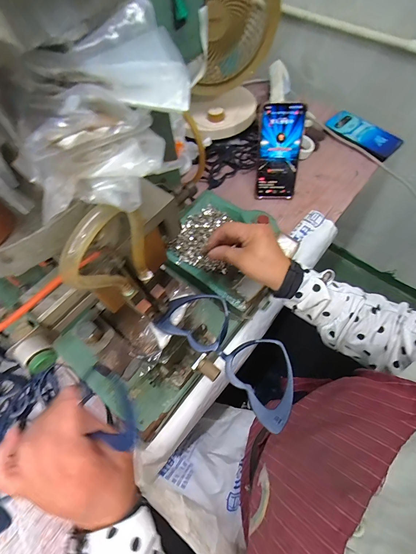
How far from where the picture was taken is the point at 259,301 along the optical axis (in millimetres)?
460

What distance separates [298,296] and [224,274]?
0.428 ft

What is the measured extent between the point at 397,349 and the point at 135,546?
0.34 m

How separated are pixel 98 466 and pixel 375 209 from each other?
1187 millimetres

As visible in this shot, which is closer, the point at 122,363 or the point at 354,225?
the point at 122,363

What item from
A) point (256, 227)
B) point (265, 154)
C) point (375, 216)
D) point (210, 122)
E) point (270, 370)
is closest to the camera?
point (256, 227)

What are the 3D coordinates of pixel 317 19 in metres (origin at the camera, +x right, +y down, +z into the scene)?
(0.298, -0.699, 0.780)

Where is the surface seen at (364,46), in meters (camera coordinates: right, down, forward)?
(0.408, -0.599, 0.748)

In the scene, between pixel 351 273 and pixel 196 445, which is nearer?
pixel 196 445

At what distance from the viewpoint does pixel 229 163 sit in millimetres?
638

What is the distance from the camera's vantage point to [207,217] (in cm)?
49.2

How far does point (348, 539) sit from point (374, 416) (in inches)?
3.65

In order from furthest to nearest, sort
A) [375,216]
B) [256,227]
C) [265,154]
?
[375,216] > [265,154] > [256,227]

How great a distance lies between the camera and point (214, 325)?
1.437 feet

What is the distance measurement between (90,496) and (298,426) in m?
0.22

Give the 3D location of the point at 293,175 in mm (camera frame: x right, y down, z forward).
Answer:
(167, -197, 559)

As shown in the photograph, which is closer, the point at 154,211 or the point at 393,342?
the point at 154,211

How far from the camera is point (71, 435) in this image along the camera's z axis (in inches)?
7.95

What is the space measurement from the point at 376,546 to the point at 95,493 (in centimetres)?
19.2

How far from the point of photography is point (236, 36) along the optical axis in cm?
50.7

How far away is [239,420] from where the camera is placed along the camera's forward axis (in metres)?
0.63

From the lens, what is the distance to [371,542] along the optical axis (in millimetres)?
189

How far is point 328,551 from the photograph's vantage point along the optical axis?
19.6 cm
